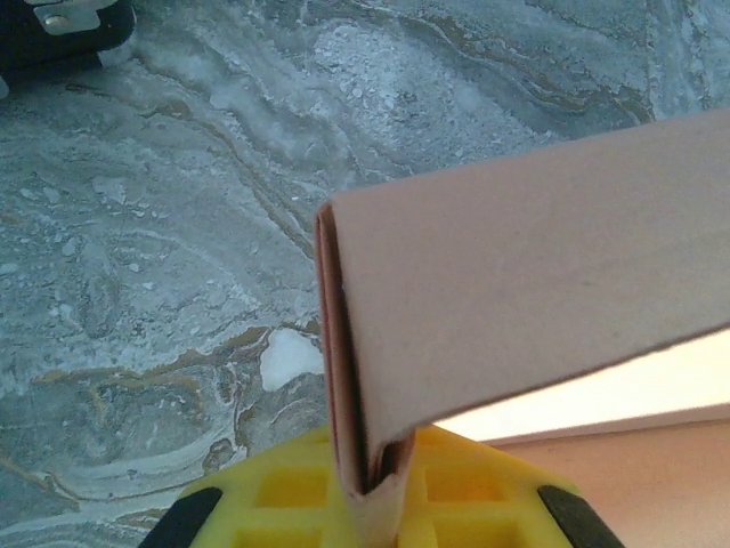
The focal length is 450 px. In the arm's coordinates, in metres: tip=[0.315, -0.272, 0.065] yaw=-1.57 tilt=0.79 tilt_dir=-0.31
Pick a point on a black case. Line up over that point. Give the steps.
Black case: at (54, 37)
Where the gripper would land: (329, 433)
Gap right in the image ≈ -0.083 m
Gap up in the image ≈ 0.100 m
Image right, in the arm's axes = (cos(yaw), sin(yaw)) = (cos(-1.57), sin(-1.57)) = (0.001, -1.000)
Image up, in the arm's axes = (-sin(yaw), cos(yaw)) = (1.000, 0.001)
Move = gap right * image right + gap up * image up = -0.083 * (0.001, -1.000) + 0.100 * (1.000, 0.001) = (0.100, 0.083) m
Target = tip + move = (0.315, -0.272) + (0.100, 0.083) = (0.415, -0.189) m
Length of the move = sqrt(0.100^2 + 0.083^2) = 0.130 m
Lined up to begin with (within 0.02 m)? 0.130 >= 0.02, so no
